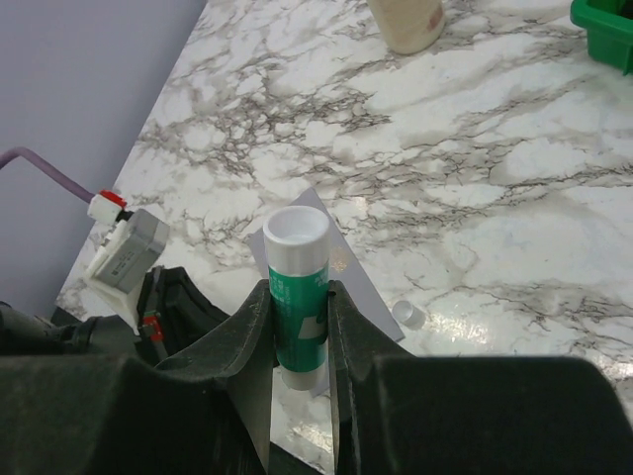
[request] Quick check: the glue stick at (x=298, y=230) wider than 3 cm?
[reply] No.
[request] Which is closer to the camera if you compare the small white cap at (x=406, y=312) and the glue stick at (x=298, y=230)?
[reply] The glue stick.
